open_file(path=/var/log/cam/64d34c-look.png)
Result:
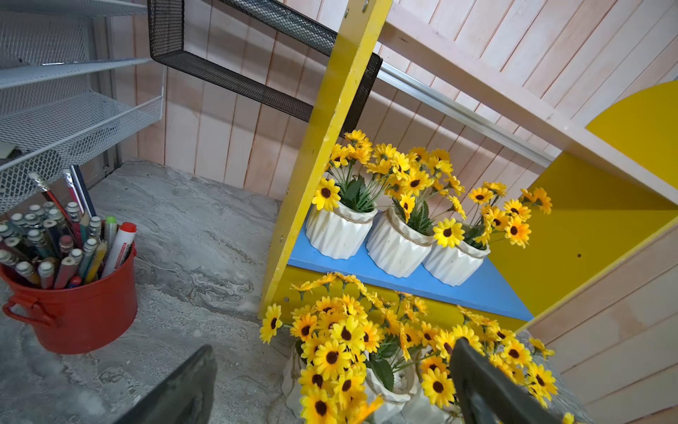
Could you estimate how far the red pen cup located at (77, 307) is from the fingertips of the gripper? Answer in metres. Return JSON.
{"answer_m": 0.293}
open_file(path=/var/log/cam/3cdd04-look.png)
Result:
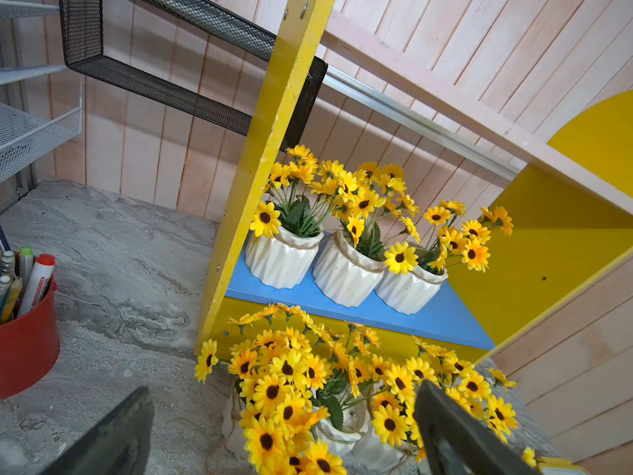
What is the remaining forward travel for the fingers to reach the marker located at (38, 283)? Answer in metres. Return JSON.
{"answer_m": 0.159}
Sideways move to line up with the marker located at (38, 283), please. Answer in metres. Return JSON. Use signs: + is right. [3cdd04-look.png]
{"right_m": -0.246}
